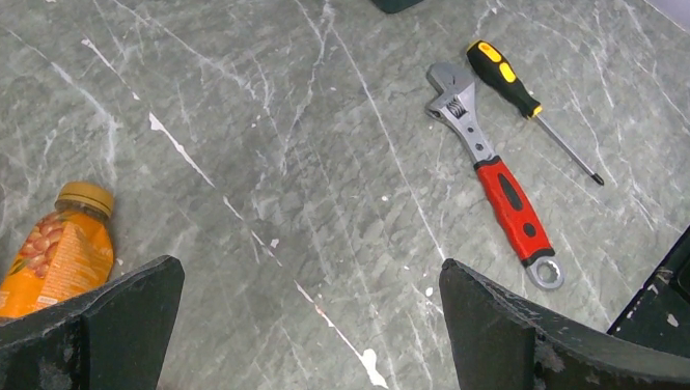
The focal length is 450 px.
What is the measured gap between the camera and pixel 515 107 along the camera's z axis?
0.50m

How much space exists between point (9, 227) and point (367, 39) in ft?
1.28

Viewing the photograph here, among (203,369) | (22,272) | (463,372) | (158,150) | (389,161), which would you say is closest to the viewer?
(463,372)

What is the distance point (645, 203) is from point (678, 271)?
0.242 feet

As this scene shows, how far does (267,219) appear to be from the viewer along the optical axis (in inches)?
15.63

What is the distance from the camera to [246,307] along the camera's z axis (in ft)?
1.19

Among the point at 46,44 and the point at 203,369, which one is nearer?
the point at 203,369

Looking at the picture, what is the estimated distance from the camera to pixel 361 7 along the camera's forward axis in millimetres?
524

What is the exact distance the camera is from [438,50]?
0.52 m

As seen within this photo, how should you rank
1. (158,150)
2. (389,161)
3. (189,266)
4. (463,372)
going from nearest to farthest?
(463,372), (189,266), (158,150), (389,161)

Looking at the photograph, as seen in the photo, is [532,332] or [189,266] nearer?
[532,332]

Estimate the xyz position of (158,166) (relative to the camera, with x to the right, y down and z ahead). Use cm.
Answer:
(-17.0, -2.6, 40.2)

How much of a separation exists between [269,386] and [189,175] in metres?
0.20

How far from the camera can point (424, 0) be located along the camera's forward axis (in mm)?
545

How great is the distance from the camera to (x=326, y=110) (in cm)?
45.7

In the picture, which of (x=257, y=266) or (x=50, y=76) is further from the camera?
(x=50, y=76)

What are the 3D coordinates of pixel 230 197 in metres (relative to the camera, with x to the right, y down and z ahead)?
(-0.103, 0.003, 0.400)

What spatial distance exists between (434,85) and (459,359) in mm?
397

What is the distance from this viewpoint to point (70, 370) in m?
0.08

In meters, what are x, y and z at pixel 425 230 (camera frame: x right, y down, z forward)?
(0.074, 0.034, 0.418)

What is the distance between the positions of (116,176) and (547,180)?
416 millimetres

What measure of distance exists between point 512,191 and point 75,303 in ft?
1.32

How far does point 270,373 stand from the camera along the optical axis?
344 millimetres
